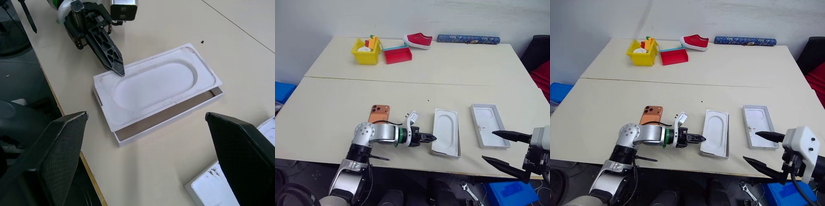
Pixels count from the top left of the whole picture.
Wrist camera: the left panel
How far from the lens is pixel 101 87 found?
0.773ft

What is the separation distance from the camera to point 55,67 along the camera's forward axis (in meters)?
0.293

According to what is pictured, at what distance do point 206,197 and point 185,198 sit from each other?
23 millimetres

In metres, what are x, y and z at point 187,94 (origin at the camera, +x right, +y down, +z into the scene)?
(0.073, -0.011, 0.235)

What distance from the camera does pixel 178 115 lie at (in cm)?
23.3

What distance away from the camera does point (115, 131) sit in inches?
9.19

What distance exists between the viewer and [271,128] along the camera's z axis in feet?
0.770

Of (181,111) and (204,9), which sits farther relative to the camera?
(204,9)

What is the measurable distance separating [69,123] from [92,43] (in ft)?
0.634

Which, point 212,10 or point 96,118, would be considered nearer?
point 96,118

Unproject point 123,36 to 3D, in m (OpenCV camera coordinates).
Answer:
(-0.024, -0.128, 0.328)

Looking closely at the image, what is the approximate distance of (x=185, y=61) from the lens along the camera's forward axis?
26.0 centimetres

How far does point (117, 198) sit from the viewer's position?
0.662 ft

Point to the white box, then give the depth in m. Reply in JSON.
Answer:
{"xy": [171, 120], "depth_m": 0.233}

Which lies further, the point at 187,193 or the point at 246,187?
the point at 187,193

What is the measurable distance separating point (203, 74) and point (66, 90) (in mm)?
212

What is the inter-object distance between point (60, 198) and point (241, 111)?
0.877 ft

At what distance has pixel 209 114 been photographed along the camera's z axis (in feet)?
0.323
